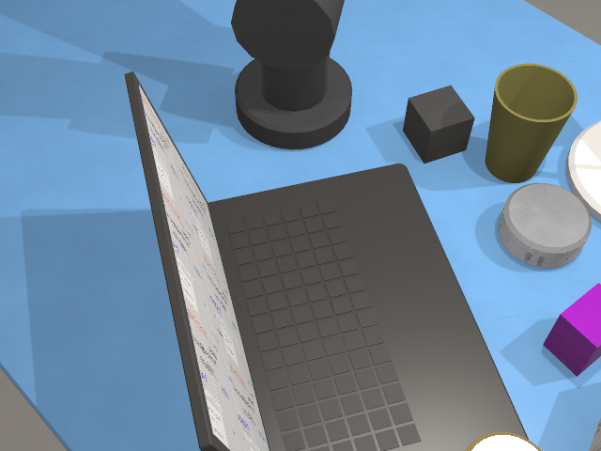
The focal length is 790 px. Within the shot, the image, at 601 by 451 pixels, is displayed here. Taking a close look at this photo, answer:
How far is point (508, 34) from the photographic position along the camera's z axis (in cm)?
97.6

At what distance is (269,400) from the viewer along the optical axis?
68.4cm

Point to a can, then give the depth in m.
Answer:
(544, 225), 0.765 m

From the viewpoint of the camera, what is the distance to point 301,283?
75.2 cm

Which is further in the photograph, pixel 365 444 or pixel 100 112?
pixel 100 112

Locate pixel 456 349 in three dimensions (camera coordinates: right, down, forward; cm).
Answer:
(14.1, 11.2, 71.3)

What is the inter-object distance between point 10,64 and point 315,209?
1.379 ft

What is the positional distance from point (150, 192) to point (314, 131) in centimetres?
30.3

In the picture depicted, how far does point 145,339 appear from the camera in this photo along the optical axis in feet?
2.394

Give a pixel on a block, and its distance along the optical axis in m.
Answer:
[577, 333], 0.677 m

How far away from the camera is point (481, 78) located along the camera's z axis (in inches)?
36.64

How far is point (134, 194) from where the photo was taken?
0.826 meters

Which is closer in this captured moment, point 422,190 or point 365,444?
point 365,444

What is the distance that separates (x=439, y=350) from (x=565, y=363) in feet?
0.379

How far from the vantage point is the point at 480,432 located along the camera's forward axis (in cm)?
66.9

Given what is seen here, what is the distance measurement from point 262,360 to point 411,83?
0.396 meters

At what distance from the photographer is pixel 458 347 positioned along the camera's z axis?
28.15 inches

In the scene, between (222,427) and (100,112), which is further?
(100,112)

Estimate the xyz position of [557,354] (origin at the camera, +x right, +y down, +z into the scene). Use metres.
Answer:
(0.233, 0.117, 0.720)
